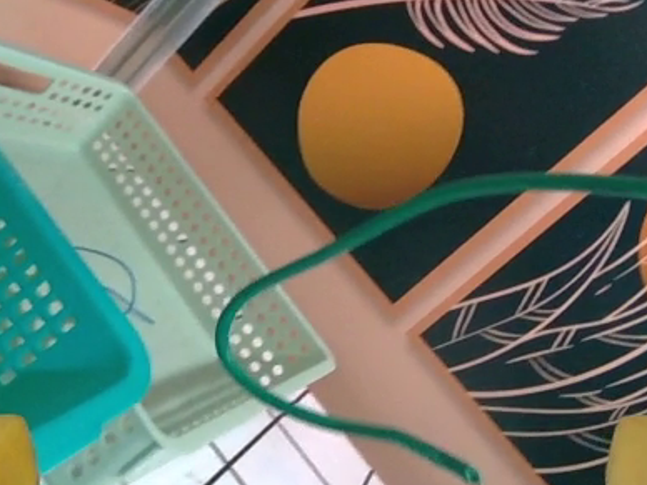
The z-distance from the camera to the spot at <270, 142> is 73.7 cm.
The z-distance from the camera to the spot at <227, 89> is 74.7 cm.
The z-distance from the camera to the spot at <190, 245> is 60.1 cm.
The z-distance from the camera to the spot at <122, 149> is 62.6 cm.
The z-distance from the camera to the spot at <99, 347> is 31.8 cm.
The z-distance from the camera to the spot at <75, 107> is 59.1 cm.
